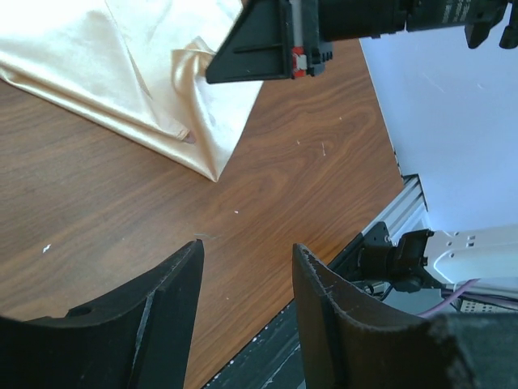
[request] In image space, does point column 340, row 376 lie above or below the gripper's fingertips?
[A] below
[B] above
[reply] A
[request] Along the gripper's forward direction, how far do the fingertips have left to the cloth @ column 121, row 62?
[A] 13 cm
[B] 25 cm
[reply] B
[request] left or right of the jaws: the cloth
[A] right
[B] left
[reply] B
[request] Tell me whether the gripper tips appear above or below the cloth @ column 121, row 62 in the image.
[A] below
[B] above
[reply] A
